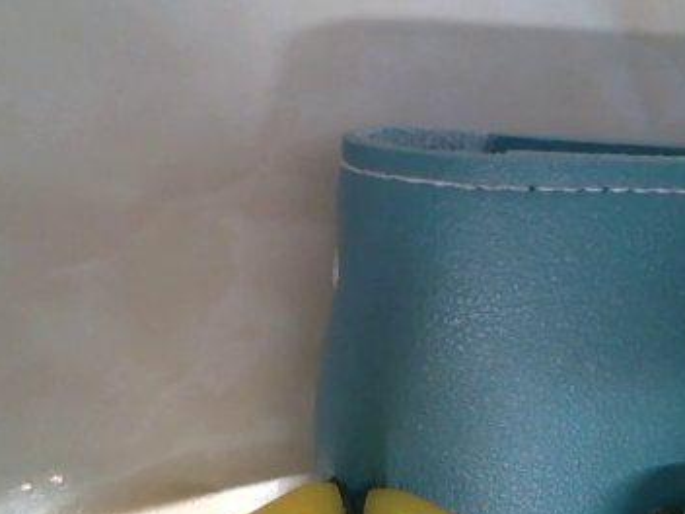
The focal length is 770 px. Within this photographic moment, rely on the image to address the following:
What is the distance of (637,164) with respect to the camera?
0.083m

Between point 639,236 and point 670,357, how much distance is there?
1.8 cm

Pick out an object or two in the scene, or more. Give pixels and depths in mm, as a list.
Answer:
- holder (598,343): 90 mm

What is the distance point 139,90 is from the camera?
0.083 meters

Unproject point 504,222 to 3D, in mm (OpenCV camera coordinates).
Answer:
(17, -4, 81)

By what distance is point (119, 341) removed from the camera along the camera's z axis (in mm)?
91

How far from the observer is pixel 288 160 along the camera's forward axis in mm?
90

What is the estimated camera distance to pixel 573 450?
95 mm

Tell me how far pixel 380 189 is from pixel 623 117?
0.133ft

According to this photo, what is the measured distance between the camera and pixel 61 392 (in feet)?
0.298

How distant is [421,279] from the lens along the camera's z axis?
0.082 metres

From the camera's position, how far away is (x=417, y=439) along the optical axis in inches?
3.52

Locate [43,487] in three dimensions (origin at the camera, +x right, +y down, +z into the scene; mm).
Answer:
(-37, 28, 94)

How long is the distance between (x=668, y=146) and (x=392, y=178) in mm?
47

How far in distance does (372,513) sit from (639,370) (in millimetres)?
37
